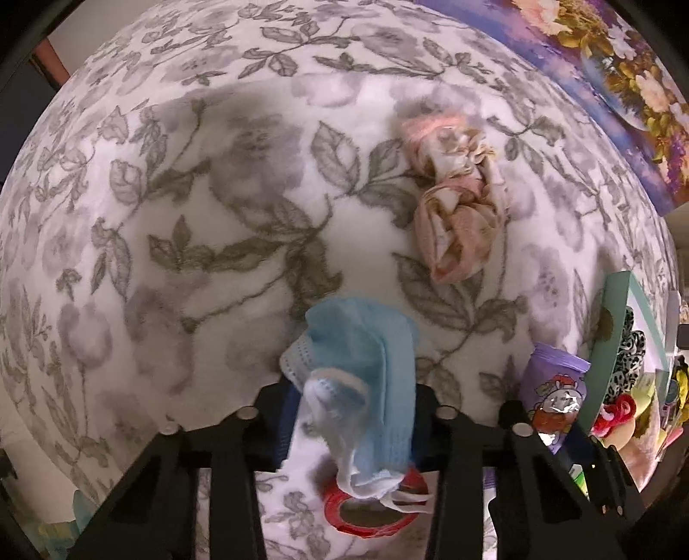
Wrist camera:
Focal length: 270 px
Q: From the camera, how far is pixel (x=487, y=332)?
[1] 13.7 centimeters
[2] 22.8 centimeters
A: 1
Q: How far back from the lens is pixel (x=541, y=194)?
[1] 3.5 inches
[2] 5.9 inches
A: 2
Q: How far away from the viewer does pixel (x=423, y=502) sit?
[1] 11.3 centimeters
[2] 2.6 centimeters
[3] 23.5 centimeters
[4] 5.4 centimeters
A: 1
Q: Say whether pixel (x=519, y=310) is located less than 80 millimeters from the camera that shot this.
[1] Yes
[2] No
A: 2
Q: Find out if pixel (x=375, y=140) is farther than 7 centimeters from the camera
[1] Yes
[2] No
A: 1
